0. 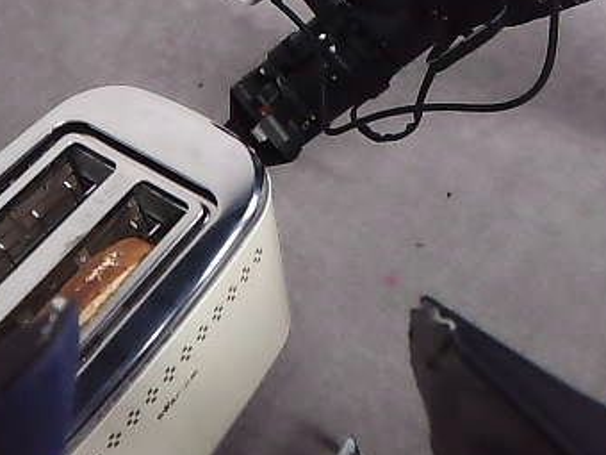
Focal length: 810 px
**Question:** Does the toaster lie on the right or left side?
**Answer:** left

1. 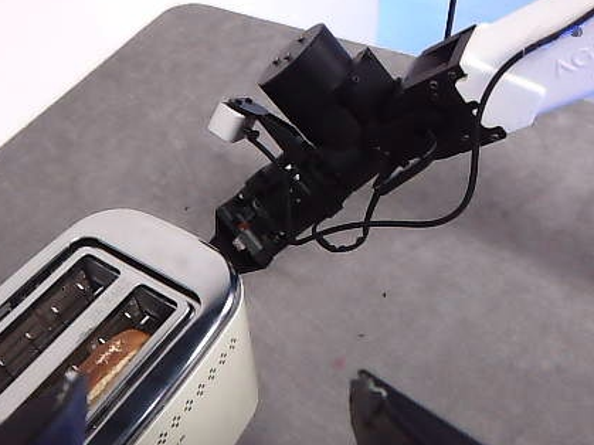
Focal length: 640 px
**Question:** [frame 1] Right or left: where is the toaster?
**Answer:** left

